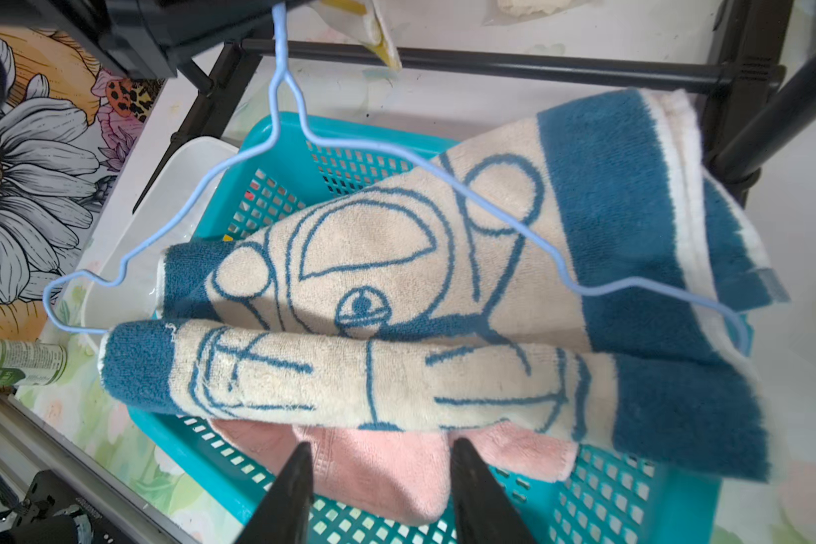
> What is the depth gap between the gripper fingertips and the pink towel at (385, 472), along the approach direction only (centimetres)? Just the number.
8.8
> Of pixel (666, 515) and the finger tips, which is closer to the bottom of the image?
pixel (666, 515)
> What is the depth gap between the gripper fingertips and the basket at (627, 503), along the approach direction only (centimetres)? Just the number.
3.7
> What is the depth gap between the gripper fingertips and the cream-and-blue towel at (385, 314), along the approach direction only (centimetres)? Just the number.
11.2
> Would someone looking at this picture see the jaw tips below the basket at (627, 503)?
no
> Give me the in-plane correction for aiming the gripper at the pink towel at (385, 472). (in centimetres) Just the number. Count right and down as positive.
[0.1, 14.1]
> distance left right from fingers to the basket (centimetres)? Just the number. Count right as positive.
12.1
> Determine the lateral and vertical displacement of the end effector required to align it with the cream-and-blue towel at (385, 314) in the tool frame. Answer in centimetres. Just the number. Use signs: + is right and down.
[0.1, 3.4]
